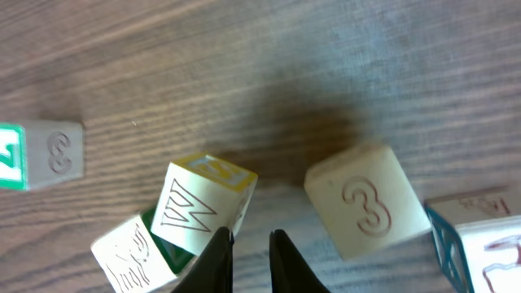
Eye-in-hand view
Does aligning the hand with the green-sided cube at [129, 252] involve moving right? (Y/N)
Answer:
N
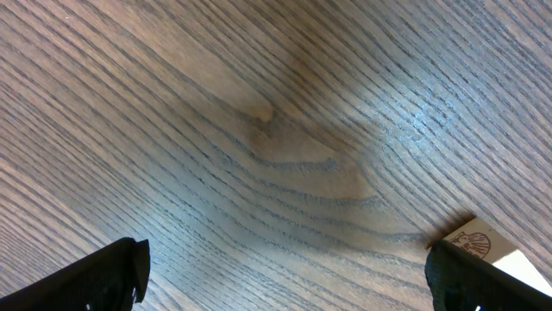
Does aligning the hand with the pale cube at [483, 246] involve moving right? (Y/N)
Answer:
Y
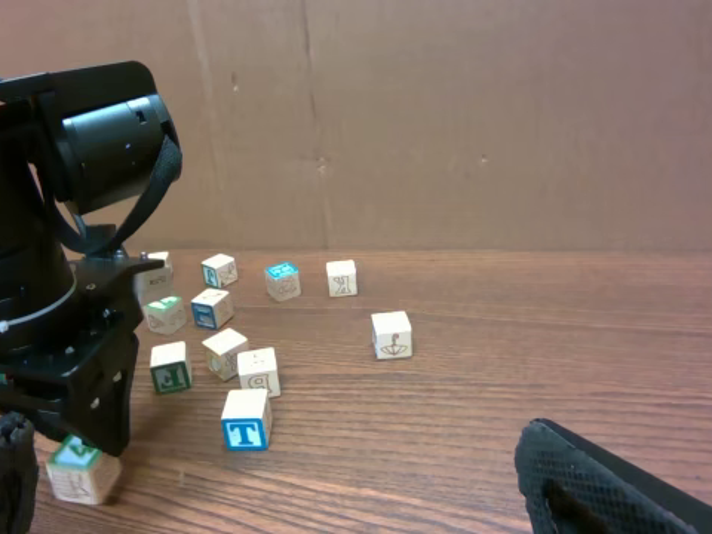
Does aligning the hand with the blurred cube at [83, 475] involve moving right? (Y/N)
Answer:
N
